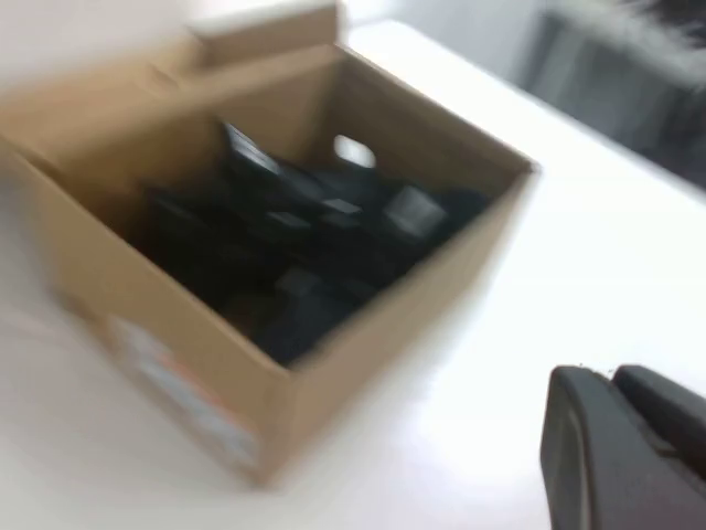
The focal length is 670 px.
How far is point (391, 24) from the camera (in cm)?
98.6
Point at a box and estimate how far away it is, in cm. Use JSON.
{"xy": [256, 411], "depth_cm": 37.0}
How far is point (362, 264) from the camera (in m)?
0.523
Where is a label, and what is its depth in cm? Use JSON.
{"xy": [148, 356], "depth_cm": 42.6}
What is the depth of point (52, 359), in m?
0.470
